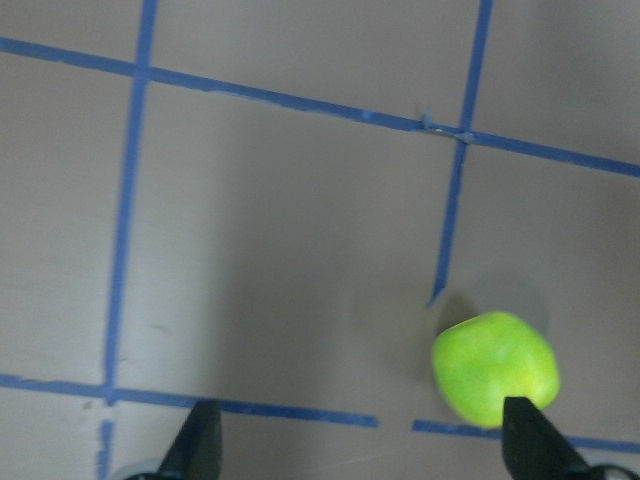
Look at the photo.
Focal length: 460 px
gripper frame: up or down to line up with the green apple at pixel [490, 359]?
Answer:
It's down.
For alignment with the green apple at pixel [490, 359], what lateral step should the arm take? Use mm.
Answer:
Close to 105 mm right.
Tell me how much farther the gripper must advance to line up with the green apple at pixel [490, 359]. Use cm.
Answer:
Around 16.6 cm forward.
